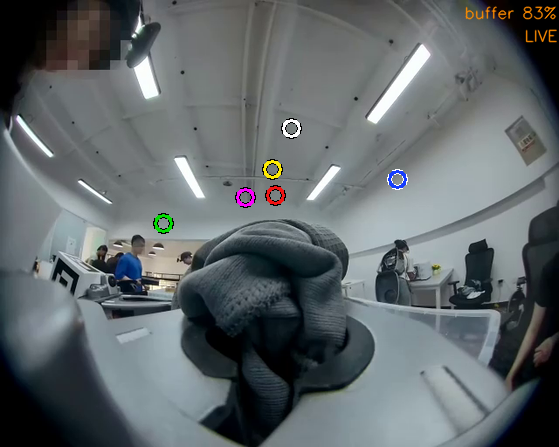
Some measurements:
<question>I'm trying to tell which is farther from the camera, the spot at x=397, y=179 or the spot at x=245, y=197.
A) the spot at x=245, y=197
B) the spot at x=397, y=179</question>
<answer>A</answer>
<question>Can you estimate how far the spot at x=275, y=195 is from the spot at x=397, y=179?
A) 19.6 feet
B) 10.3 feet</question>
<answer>B</answer>
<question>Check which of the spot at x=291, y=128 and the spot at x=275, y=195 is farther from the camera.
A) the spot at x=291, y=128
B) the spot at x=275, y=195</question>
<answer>B</answer>
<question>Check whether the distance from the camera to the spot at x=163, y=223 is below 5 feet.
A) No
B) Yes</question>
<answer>A</answer>
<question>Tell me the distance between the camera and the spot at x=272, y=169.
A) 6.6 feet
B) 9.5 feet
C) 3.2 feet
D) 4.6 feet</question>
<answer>B</answer>
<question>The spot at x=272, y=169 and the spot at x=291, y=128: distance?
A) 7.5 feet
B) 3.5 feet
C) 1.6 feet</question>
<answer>B</answer>
